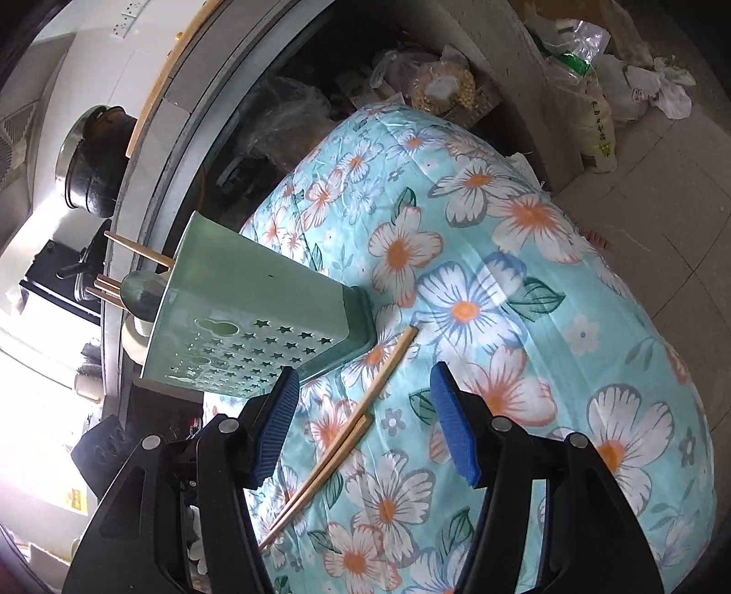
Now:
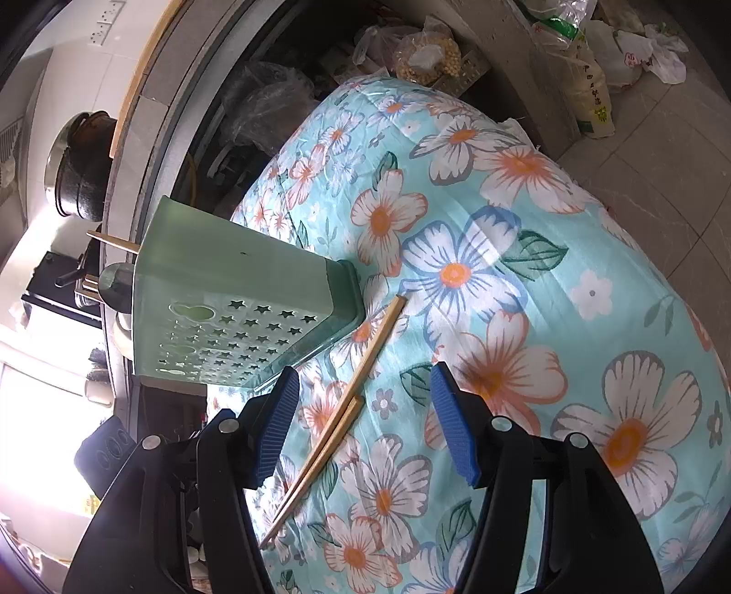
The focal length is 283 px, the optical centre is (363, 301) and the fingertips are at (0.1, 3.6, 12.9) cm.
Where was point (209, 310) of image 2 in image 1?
[234, 327]
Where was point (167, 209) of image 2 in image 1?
[200, 226]
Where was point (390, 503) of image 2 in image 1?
[393, 512]
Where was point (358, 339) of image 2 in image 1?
[370, 362]
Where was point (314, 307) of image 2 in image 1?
[331, 330]
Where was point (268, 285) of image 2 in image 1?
[291, 307]
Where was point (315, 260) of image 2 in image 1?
[333, 286]
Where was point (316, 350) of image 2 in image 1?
[327, 368]
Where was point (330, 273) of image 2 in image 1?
[346, 299]
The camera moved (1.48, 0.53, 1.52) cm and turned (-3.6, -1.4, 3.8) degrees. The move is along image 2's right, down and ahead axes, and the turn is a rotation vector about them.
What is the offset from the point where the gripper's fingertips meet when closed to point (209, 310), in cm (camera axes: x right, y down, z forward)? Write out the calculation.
Match in image 1: (234, 327)
Lens distortion: too large to triangulate
Depth ≈ 14.5 cm
Right of the camera ≈ -8.8 cm
Down from the camera ≈ 0.5 cm
From the fingertips = (right, down, depth) - fingertips = (-8.8, 0.5, 14.5) - (0.1, 3.6, 12.9) = (-8.9, -3.1, 1.6) cm
Is that point where the fingertips would close? no
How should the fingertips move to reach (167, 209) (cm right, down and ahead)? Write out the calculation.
Match in image 1: (200, 226)
Lens distortion: too large to triangulate
Depth ≈ 12.2 cm
Right of the camera ≈ -10.8 cm
Down from the camera ≈ -5.1 cm
From the fingertips = (right, down, depth) - fingertips = (-10.8, -5.1, 12.2) - (0.1, 3.6, 12.9) = (-10.9, -8.7, -0.7) cm
Is that point where the fingertips would close? no
